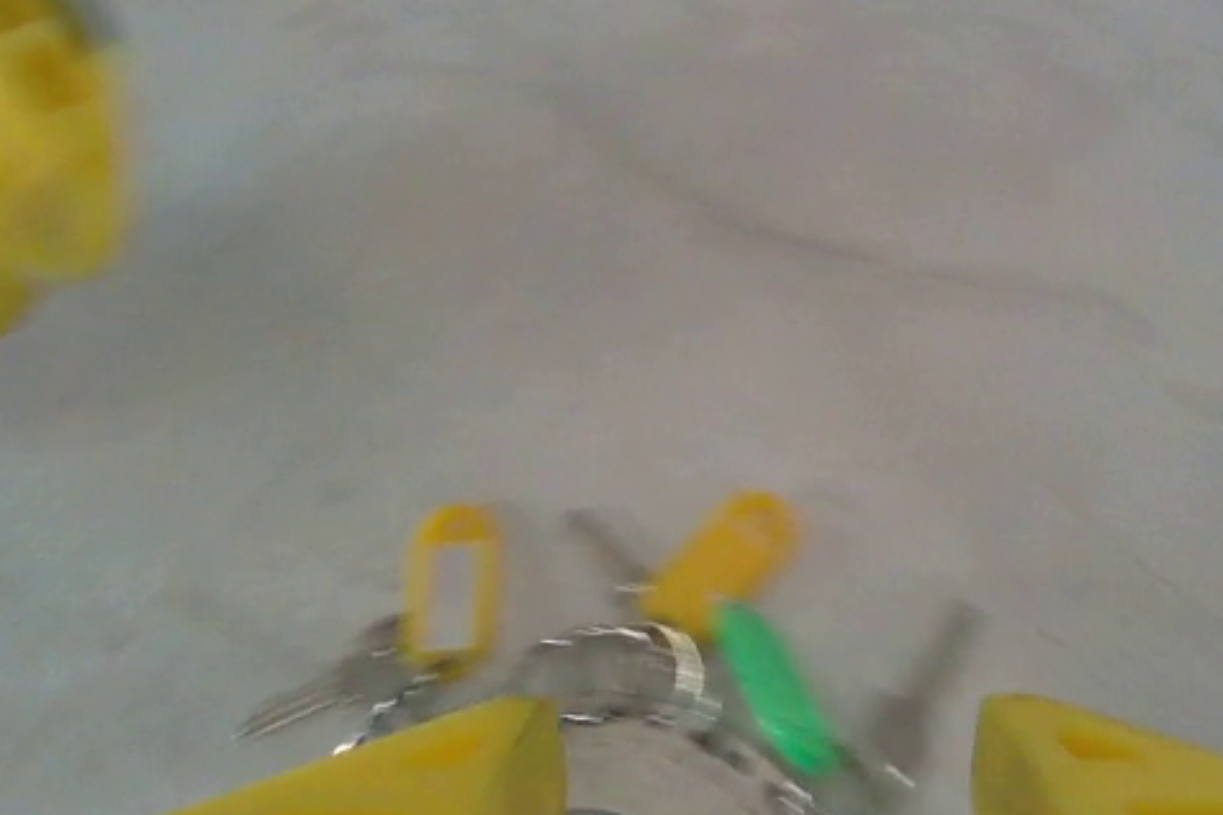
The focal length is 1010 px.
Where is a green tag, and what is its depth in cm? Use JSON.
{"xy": [772, 685], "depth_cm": 24.3}
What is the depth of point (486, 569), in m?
0.274
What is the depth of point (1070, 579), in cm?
25.4
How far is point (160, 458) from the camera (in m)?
0.306
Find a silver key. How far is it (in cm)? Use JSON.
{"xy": [371, 674], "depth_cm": 26.5}
